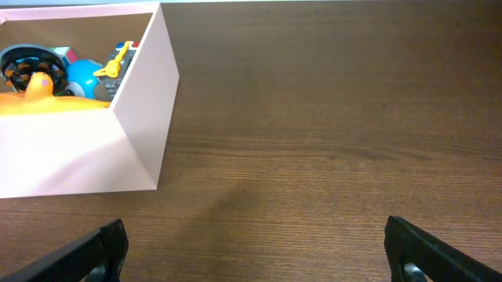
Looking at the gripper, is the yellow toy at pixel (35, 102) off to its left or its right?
Relative to the gripper, the yellow toy at pixel (35, 102) is on the left.
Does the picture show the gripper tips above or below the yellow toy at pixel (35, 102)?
The gripper tips appear below the yellow toy at pixel (35, 102) in the picture.
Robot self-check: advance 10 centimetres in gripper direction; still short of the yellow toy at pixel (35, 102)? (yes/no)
yes
